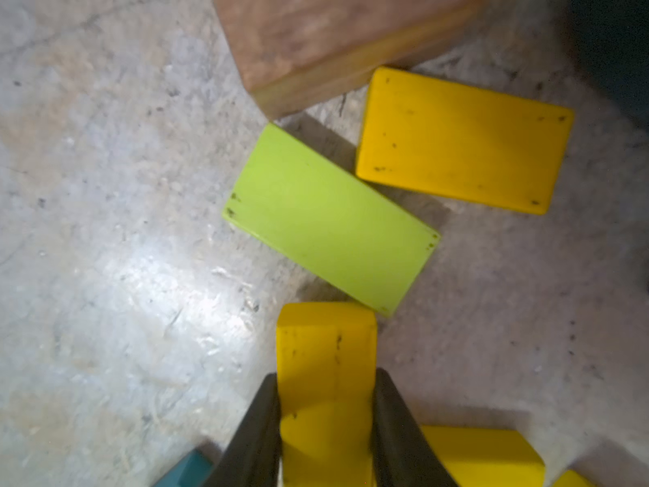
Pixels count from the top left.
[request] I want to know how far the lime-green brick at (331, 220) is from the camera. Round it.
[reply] 0.08 m
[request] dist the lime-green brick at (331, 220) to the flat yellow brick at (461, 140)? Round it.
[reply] 0.04 m
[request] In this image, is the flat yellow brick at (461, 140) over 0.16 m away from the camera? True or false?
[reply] false
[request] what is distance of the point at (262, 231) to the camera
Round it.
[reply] 0.08 m
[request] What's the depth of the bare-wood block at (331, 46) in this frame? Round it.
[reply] 0.06 m
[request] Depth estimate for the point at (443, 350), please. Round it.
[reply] 0.10 m
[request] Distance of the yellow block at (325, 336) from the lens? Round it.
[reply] 0.08 m
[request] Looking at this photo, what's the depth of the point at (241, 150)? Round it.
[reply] 0.09 m
